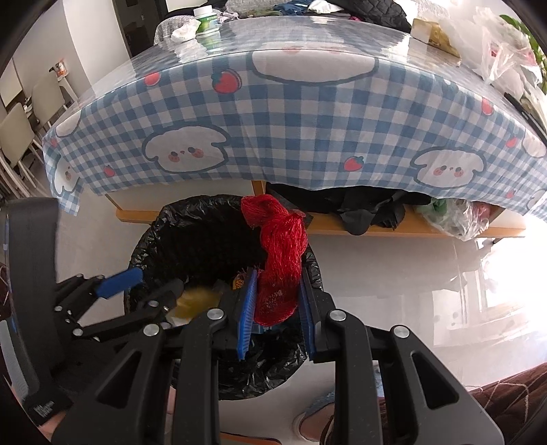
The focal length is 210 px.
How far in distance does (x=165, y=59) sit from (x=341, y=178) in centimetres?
26.9

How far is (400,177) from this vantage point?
230 mm

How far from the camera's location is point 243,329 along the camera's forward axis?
0.235ft

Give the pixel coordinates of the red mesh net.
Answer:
(279, 267)

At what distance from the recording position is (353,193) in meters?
0.356

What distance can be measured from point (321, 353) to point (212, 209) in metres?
0.276

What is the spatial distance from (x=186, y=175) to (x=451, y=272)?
0.699m

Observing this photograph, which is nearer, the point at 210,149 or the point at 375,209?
the point at 210,149

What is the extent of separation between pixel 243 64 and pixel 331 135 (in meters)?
0.106

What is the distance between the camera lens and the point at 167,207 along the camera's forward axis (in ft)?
0.951

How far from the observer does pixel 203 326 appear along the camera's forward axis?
2.64 inches

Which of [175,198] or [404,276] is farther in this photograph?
[404,276]

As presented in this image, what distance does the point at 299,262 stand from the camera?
0.114 meters

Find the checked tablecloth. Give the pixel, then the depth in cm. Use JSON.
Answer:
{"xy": [308, 102], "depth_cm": 16.1}

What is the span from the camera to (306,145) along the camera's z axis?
0.671 ft

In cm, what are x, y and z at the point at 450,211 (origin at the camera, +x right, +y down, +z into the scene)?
(32.7, -2.1, 30.5)

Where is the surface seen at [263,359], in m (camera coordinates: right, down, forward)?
(-0.018, 0.159, 0.208)

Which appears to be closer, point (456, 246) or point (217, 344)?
point (217, 344)

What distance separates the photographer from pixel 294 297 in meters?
0.107
